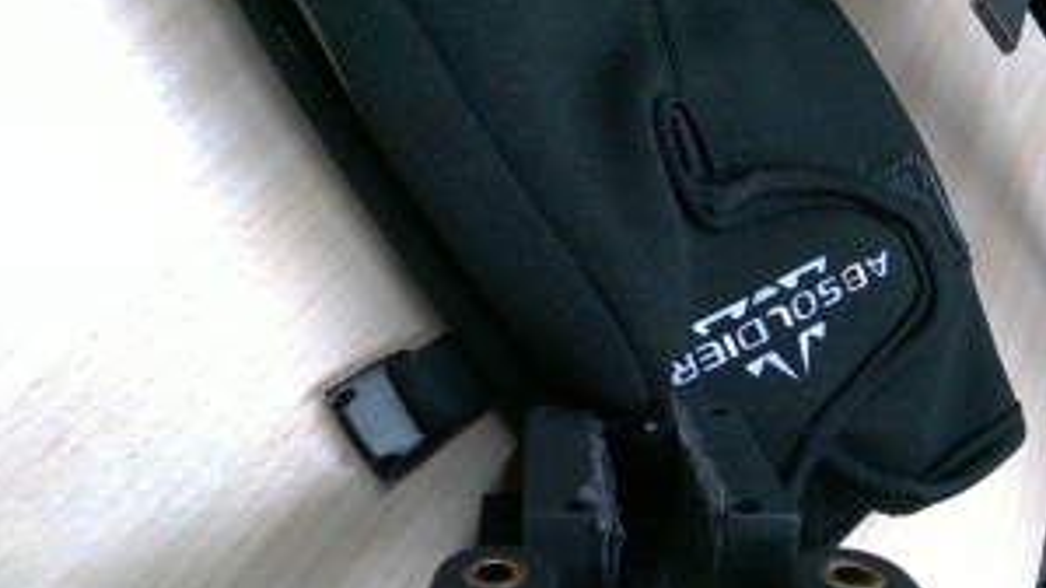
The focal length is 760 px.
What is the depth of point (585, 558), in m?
0.076
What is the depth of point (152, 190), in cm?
9.4
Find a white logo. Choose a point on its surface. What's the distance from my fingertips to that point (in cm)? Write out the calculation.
Where the fingertips would meet: at (625, 456), depth ≈ 11.4 cm
White logo: at (764, 320), depth ≈ 10.1 cm
Forward = object depth − fingertip depth = 10.1 − 11.4 = -1.3 cm
Right of the fingertips ≈ 1.7 cm
Down from the fingertips ≈ -1.9 cm
Distance = √(forward² + right² + down²) = √((-1.3)² + 1.7² + (-1.9)²) = 2.9 cm
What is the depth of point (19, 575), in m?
0.079
